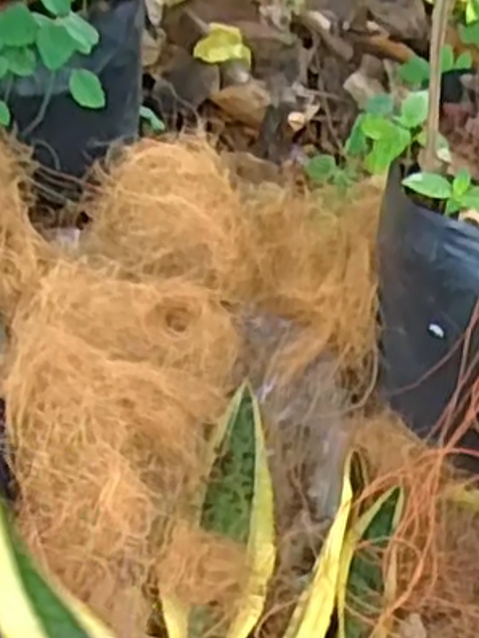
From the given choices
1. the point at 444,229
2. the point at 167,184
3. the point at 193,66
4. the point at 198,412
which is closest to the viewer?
the point at 444,229

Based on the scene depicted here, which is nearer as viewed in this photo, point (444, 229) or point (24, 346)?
point (444, 229)

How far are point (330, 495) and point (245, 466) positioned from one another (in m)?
0.063

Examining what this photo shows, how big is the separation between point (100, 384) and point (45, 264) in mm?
139

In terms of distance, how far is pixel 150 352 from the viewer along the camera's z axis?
2.121 feet

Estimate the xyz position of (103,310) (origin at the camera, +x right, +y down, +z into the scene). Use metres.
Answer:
(-0.091, -0.005, 0.660)

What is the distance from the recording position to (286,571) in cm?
61.8

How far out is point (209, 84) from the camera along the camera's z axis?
925mm

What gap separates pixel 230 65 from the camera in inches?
36.92

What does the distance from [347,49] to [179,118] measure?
192 mm

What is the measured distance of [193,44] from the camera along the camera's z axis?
940mm

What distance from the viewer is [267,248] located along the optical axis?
2.357 feet

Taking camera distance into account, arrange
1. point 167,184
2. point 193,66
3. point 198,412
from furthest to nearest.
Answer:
point 193,66 > point 167,184 > point 198,412

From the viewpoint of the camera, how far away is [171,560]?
57.5 centimetres

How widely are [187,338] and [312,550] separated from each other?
16.4 cm

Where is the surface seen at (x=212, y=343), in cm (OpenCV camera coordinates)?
(-1.8, 1.7, 65.9)

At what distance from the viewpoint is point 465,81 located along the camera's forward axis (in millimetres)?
682

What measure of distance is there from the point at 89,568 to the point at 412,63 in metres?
0.597

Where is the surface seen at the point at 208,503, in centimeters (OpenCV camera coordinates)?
(-2.1, 12.5, 65.5)

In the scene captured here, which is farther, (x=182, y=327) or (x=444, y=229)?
(x=182, y=327)

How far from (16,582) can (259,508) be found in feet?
0.897

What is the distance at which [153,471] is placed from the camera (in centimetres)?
61.3

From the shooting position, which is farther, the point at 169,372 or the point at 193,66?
the point at 193,66
